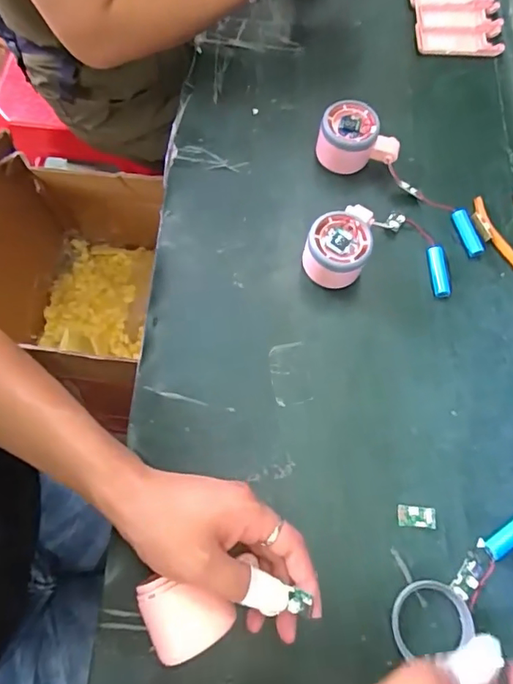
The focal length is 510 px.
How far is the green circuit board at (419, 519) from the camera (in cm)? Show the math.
Edge pixels: (397, 515), (436, 519)
Actual size ≈ 3.2 cm
Apparent size = √((436 - 397)² + (519 - 515)²) = 39 px
Depth = focal length × actual size / apparent size = 510 × 3.2 / 39 = 41.8 cm
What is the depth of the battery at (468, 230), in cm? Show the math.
Edge pixels: (455, 209), (478, 256)
Actual size ≈ 5.3 cm
Apparent size = √((478 - 455)² + (256 - 209)²) = 52 px
Depth = focal length × actual size / apparent size = 510 × 5.3 / 52 = 52.0 cm
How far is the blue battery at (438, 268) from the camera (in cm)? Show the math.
Edge pixels: (434, 244), (443, 299)
Actual size ≈ 5.4 cm
Apparent size = √((443 - 434)² + (299 - 244)²) = 56 px
Depth = focal length × actual size / apparent size = 510 × 5.4 / 56 = 49.2 cm
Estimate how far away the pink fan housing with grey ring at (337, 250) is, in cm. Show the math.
Edge pixels: (336, 211), (336, 290)
Actual size ≈ 7.5 cm
Apparent size = 290 - 211 = 79 px
Depth = focal length × actual size / apparent size = 510 × 7.5 / 79 = 48.4 cm
